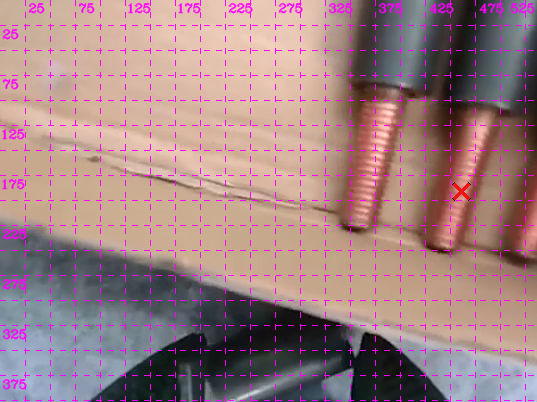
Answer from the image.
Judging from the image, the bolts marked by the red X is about 1.3 inches long.
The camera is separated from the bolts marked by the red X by 4.7 inches.
